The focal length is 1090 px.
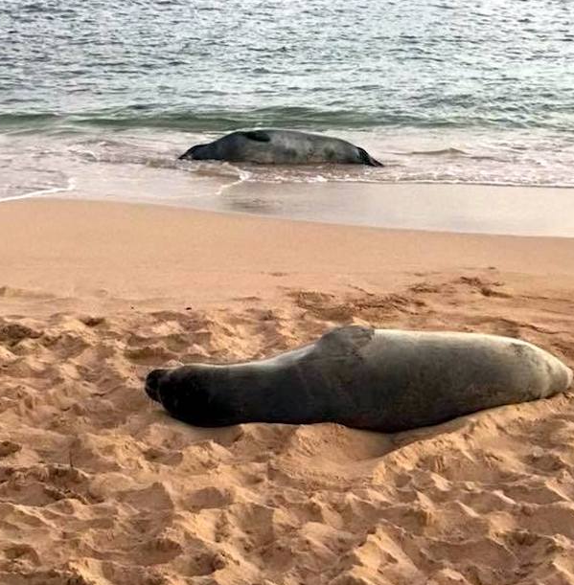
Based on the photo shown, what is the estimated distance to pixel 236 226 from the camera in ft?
28.8

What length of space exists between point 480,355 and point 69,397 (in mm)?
1950

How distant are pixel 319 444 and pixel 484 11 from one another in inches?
847

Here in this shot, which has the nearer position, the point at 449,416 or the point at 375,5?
the point at 449,416

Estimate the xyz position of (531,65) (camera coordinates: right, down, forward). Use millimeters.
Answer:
(3930, -3652, 17547)

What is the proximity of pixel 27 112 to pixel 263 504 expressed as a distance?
11.3 meters

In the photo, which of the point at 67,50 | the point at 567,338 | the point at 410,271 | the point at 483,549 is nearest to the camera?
the point at 483,549

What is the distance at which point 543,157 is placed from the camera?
11.7 m

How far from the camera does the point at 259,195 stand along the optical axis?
10230 mm

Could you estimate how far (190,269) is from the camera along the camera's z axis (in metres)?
7.55

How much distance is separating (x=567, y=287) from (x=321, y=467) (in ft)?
10.6

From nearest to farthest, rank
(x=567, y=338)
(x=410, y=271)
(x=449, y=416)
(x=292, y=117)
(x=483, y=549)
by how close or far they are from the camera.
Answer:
(x=483, y=549)
(x=449, y=416)
(x=567, y=338)
(x=410, y=271)
(x=292, y=117)

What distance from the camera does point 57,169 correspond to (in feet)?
36.7

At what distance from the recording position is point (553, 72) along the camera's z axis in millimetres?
16849

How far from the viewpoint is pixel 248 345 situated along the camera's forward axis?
5.86 metres

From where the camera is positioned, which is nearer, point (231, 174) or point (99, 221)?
point (99, 221)

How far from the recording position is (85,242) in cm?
815

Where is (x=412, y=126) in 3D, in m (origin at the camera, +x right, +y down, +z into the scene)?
(1.58, -2.09, 13.78)

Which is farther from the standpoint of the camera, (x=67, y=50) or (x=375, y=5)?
(x=375, y=5)

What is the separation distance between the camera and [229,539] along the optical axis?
3.92 m

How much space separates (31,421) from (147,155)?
7437 mm

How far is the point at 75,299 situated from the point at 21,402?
5.78 ft

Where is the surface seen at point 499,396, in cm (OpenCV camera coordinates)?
(99, 49, 504)
